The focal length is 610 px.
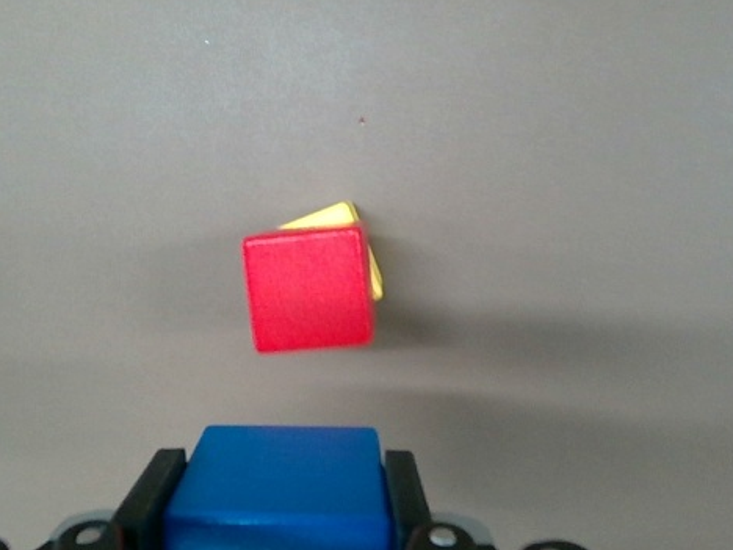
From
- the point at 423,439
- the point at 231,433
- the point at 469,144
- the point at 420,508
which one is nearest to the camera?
the point at 420,508

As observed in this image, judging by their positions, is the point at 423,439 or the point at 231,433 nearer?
the point at 231,433

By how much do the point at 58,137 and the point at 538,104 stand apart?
10.62 inches

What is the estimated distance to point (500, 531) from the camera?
0.362m

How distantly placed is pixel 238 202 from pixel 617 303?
21.7 centimetres

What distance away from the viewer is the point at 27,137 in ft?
1.111

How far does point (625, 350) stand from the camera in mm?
344

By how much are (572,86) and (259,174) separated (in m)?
0.175

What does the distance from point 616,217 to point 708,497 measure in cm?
16.9

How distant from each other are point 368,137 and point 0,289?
0.783ft

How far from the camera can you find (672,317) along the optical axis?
34.1 centimetres

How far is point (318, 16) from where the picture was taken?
0.324 metres

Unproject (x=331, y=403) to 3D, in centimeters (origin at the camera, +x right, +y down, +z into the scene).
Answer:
(-2.1, 7.5, 35.5)

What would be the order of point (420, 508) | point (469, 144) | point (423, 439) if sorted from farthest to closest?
1. point (423, 439)
2. point (469, 144)
3. point (420, 508)

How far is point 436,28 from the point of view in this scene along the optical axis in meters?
0.323

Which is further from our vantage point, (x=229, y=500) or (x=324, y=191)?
(x=324, y=191)

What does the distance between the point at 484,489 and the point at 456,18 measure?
26.5cm

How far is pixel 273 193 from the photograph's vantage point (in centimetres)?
33.8

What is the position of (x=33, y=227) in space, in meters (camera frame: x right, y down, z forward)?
(-0.198, -0.028, 0.346)

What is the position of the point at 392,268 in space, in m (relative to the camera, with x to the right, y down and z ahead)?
(0.014, -0.004, 0.342)

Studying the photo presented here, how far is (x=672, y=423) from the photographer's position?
350mm

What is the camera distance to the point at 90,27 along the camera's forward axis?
12.93 inches

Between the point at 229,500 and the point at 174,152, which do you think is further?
the point at 174,152
